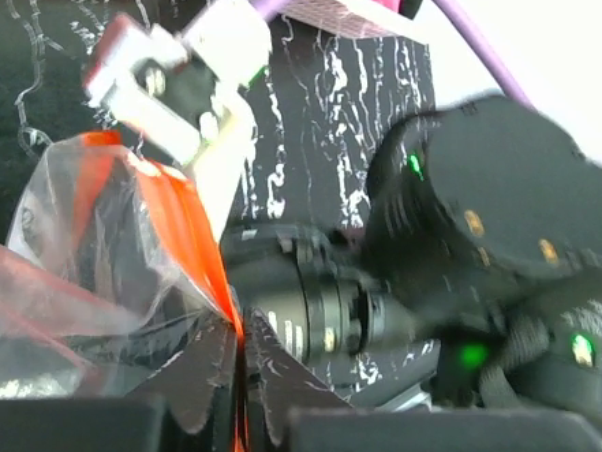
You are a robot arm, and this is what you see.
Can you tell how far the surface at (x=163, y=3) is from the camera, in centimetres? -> ~40.8 centimetres
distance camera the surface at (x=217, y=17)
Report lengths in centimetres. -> ~14.8 centimetres
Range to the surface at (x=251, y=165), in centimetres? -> ~47.0 centimetres
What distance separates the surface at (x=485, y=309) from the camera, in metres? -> ~0.174 metres
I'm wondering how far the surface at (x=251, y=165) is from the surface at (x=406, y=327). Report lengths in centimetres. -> ~30.0 centimetres
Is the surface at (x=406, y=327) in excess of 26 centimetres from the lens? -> No
